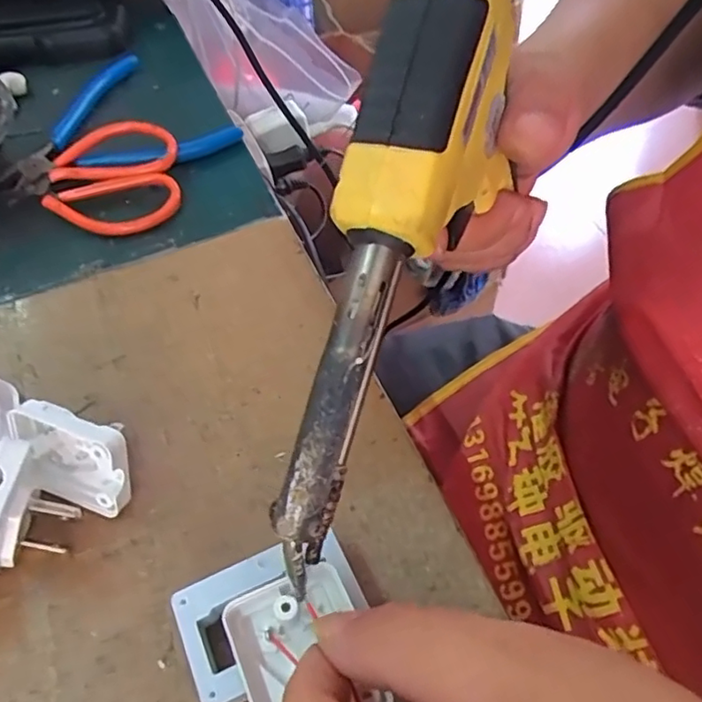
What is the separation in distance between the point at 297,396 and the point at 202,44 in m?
0.444

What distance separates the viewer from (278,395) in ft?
0.888

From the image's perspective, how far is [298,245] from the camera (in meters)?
0.326

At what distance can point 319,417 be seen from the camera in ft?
0.534

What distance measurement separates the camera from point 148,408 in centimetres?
26.7

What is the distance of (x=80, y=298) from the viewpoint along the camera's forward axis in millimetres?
310

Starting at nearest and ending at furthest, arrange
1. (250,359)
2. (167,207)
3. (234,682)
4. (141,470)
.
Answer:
(234,682) → (141,470) → (250,359) → (167,207)

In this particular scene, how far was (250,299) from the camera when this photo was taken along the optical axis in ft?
1.002

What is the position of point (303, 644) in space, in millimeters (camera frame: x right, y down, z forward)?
(-15, 94, 187)

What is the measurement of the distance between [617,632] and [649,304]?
0.485 feet

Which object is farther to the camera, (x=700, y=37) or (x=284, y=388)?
(x=700, y=37)

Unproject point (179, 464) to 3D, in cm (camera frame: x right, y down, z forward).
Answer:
(-7.3, 4.8, 25.1)

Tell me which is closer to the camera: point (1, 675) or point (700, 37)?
point (1, 675)

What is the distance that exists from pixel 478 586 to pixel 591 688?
88 millimetres

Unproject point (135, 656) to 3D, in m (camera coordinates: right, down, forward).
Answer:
(-0.076, 0.108, 0.205)

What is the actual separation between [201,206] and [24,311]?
0.372 ft

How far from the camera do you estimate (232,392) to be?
0.892 feet

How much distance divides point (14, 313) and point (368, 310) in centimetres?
22.4

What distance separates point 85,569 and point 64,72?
15.38 inches

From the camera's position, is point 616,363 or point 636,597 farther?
point 616,363

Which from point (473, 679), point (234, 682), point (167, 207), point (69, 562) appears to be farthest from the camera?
point (167, 207)

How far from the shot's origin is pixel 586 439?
0.299m

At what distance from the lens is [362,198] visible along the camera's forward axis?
0.161m
